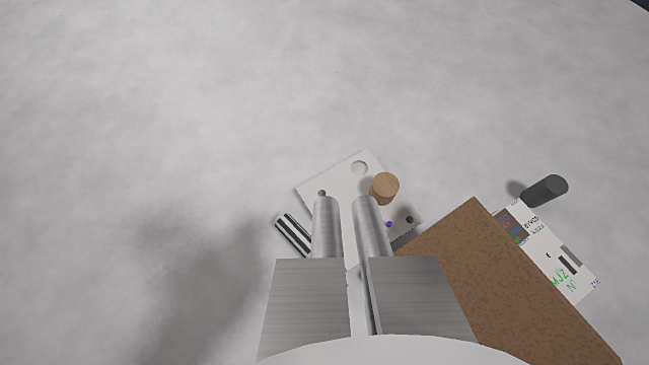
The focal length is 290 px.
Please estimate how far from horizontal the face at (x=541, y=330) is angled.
45 deg
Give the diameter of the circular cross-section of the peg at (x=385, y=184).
3.2 centimeters
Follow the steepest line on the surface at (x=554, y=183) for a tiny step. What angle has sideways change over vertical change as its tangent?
90 deg
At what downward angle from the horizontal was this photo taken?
66 deg
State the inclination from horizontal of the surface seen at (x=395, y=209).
0 deg
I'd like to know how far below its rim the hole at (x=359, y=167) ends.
0.6 centimeters
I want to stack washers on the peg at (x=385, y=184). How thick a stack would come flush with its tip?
3.0 centimeters
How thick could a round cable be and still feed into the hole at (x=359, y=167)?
2.3 centimeters
